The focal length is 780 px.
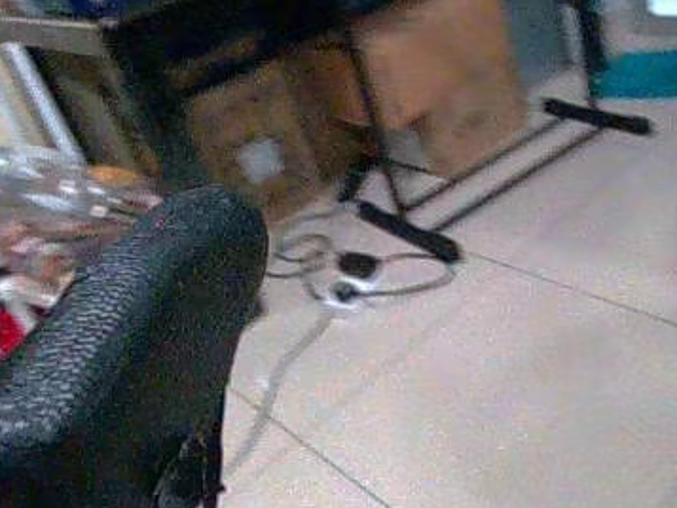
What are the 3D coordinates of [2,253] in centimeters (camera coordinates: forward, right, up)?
(147.4, -58.8, 0.7)

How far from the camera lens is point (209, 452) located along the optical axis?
8.2 cm

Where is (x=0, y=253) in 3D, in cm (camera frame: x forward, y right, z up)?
(148.1, -59.4, 0.7)

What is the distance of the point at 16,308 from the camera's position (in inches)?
62.69

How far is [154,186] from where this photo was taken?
4.968 feet

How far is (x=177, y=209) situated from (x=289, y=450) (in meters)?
1.280

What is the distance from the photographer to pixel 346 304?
61.95 inches

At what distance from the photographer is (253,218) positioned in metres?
0.102

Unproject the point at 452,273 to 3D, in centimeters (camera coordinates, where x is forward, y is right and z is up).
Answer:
(158.3, 23.4, -4.0)

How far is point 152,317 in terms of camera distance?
7.1 cm

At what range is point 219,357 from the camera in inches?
3.31

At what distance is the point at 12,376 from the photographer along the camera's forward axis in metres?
0.067

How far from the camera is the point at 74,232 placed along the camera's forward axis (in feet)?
4.690
